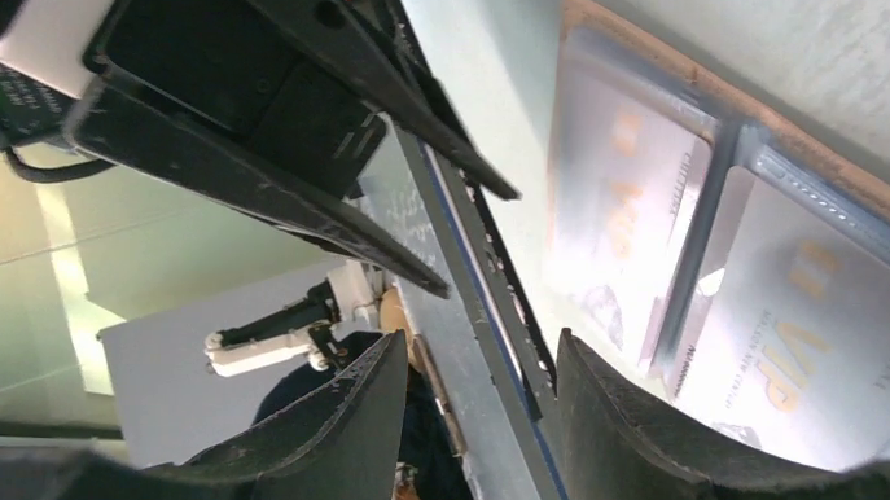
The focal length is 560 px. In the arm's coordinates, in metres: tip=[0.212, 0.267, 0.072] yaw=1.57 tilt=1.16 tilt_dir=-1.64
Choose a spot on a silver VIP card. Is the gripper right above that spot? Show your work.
Silver VIP card: at (823, 345)
Where the gripper would land: (657, 282)
Gap right in the image ≈ 0.047 m
Gap up in the image ≈ 0.029 m, after correcting for the viewing angle (in raw pixels, the point is below the landing spot)
Image right, in the arm's axes = (cos(yaw), sin(yaw)) = (cos(1.57), sin(1.57)) = (0.001, 1.000)
Image up, in the arm's axes = (-sin(yaw), cos(yaw)) = (-1.000, 0.001)
Move = gap right * image right + gap up * image up = 0.047 * (0.001, 1.000) + 0.029 * (-1.000, 0.001) = (-0.029, 0.047) m
New position = tip + move = (0.212, 0.267) + (-0.029, 0.047) = (0.183, 0.314) m
Distance to move = sqrt((-0.029)^2 + 0.047^2) = 0.055 m
Lined up (within 0.02 m)? 0.055 >= 0.02, so no
